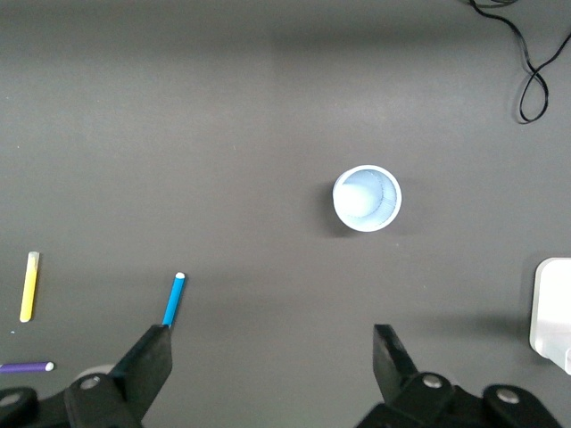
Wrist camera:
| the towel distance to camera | Not in frame. |
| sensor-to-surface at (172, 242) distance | 23 inches. |
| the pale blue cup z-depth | 22 inches. |
